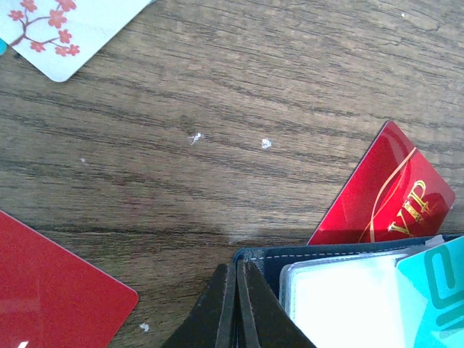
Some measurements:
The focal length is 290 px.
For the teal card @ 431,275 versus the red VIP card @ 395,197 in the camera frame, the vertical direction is down.
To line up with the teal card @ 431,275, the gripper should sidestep right.
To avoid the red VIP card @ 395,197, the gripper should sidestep left.
